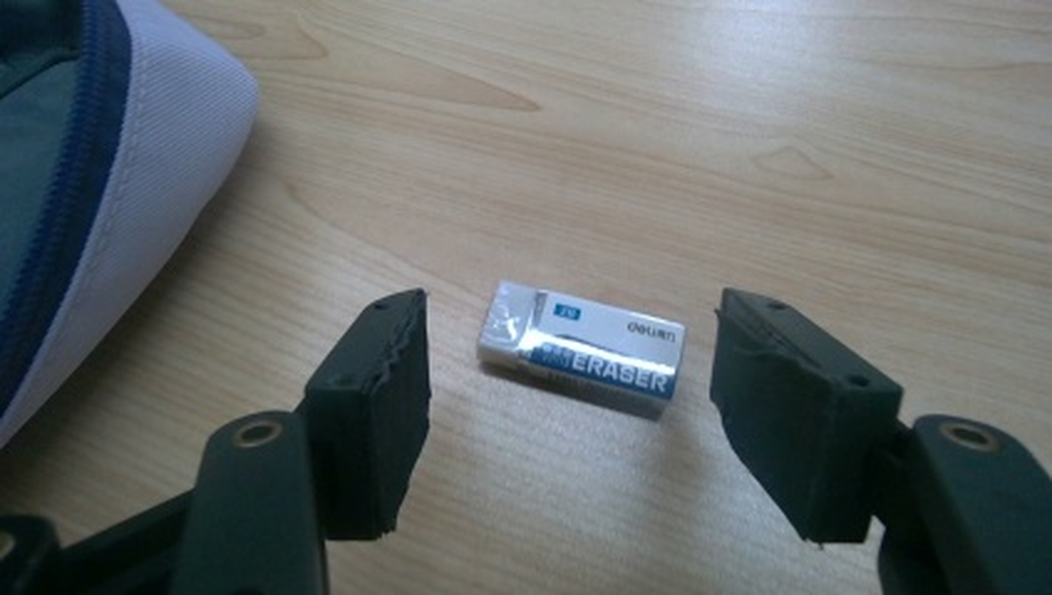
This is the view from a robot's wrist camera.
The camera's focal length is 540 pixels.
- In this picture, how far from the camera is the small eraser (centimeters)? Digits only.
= 11.5
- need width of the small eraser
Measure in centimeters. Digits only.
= 1.9
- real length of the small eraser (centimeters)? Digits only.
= 4.2
